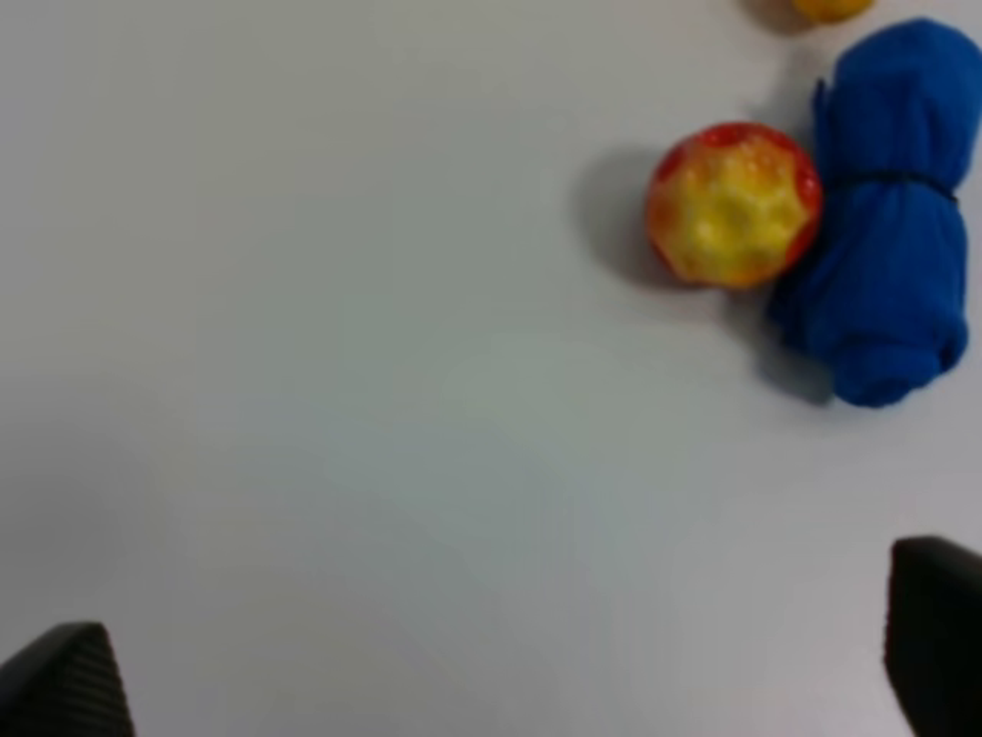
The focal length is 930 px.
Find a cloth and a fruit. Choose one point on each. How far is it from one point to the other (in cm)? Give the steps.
Cloth: pixel (889, 275), depth ≈ 36.5 cm
Fruit: pixel (732, 206), depth ≈ 35.8 cm
Offset across the image ≈ 6.7 cm
Depth offset = 36.5 − 35.8 = 0.7 cm
Total distance = √(offset across the image² + depth offset²) = √(6.7² + 0.7²) = 6.7 cm
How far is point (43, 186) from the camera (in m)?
0.399
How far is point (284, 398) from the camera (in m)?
0.382
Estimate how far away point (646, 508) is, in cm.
38.6
